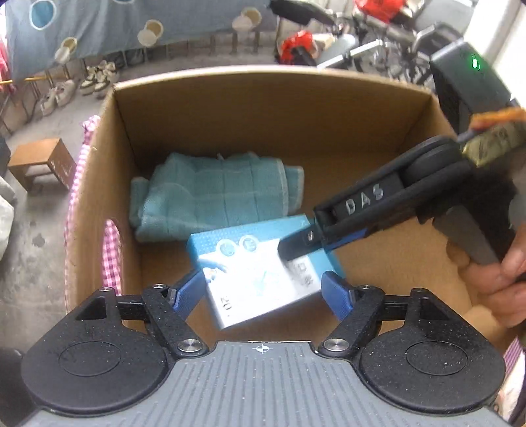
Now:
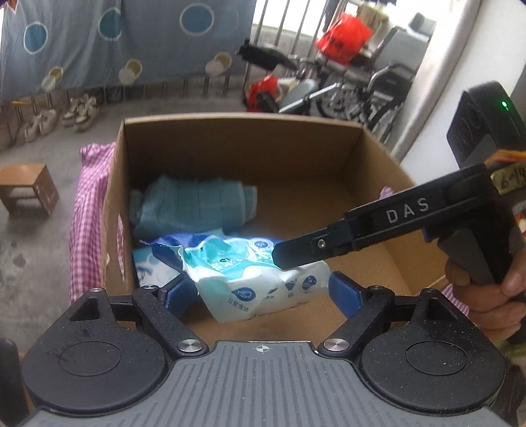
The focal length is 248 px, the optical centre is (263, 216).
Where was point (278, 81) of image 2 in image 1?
[313, 37]
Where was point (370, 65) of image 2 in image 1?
[411, 25]
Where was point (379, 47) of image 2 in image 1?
[421, 7]
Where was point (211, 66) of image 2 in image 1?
[238, 22]
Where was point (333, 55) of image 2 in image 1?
[372, 10]
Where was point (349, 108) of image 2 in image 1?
[390, 68]
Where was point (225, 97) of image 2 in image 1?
[256, 54]
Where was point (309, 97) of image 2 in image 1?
[350, 54]
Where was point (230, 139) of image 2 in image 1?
[265, 101]
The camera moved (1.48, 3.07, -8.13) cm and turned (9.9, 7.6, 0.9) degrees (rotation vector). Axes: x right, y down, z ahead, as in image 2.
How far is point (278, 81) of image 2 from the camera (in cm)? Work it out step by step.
In image 1: (313, 37)
Lens distortion: too large to triangulate
Estimated depth: about 133.8 cm
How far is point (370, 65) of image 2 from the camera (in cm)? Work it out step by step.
In image 1: (411, 25)
Lens distortion: too large to triangulate
Estimated depth: about 126.7 cm
